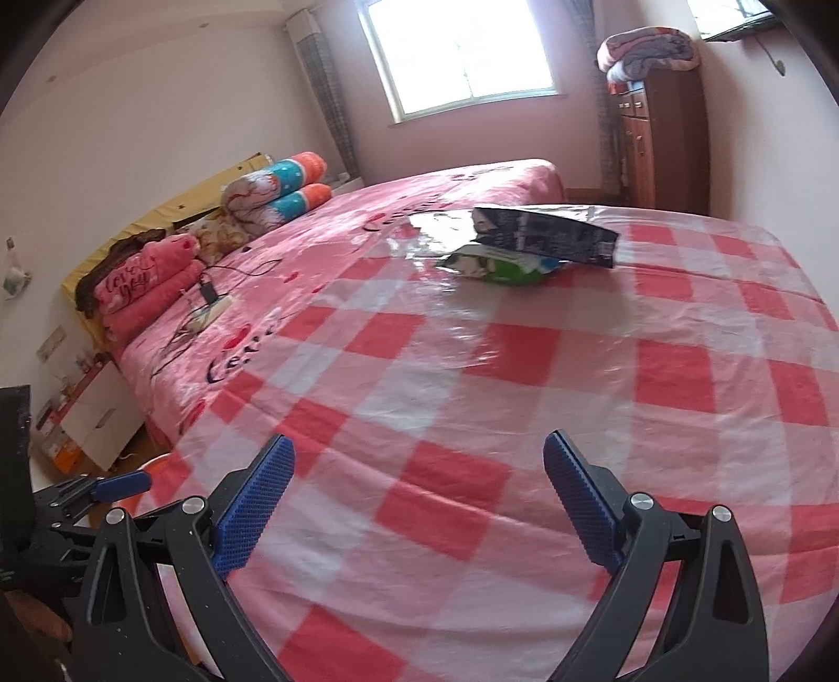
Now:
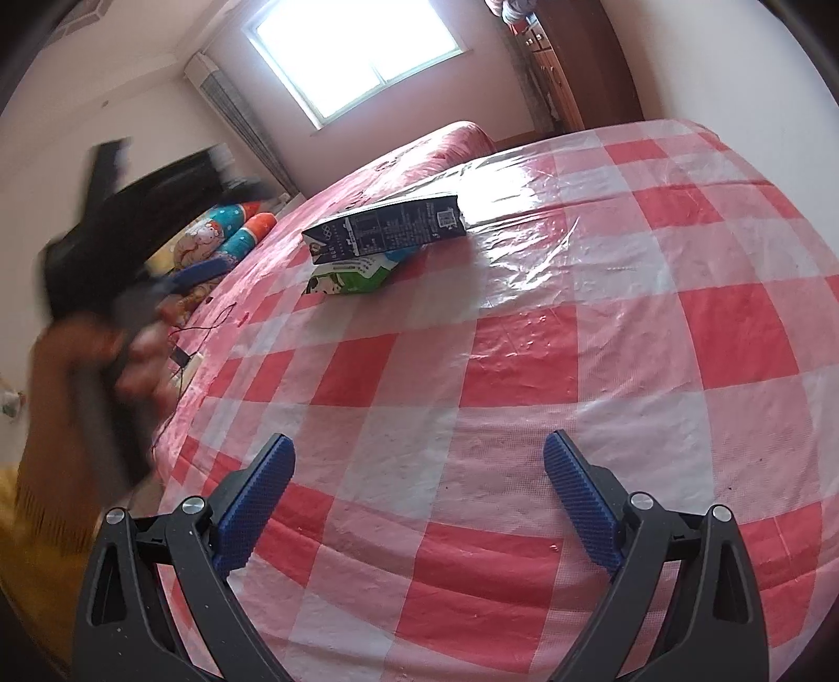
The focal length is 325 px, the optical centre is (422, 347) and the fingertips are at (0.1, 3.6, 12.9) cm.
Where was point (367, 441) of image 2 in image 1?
[545, 417]
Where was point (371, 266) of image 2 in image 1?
[529, 264]
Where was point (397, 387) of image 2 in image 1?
[570, 375]
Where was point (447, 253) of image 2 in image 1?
[594, 277]
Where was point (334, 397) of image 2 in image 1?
[498, 371]
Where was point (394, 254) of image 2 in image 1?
[547, 261]
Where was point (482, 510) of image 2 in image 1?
[662, 481]
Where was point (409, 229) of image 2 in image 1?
[573, 245]
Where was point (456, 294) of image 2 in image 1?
[611, 313]
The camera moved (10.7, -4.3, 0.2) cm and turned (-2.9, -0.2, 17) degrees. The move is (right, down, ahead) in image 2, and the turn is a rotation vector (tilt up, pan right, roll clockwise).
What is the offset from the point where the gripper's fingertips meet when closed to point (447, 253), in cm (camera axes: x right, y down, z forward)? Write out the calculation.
Match in image 1: (594, 277)
Lens distortion: too large to triangulate
Depth by eye ≈ 24.7 cm
Right of the camera ≈ 1.9 cm
Down from the camera ≈ -7.4 cm
Offset = (right, down, depth) − fingertips = (1.9, -7.4, 24.7) − (0.1, 3.6, 12.9) = (1.8, -11.0, 11.8) cm
Between the fingers? no
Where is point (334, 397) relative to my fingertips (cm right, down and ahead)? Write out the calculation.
Match in image 1: (498, 371)
Lens distortion: small
Without the rotation = (498, 371) rotated by (2.9, 0.2, -17) degrees = (500, 331)
Disparity in x = 500 − 334 = 166 px
Pixels from centre = 500 − 422 = 78 px
Depth = (focal length × move right − pixels from centre × move ahead) / disparity = (325 × 10.7 − 78 × 0.2) / 166 = (3477.5 − 15.6) / 166 = 3461.9 / 166 = 20.9 cm
Right of the camera ≈ -5.8 cm
Down from the camera ≈ 3.3 cm
Offset = (right, down, depth) − fingertips = (-5.8, 3.3, 20.9) − (0.1, 3.6, 12.9) = (-5.9, -0.3, 8.0) cm
Between the fingers? no
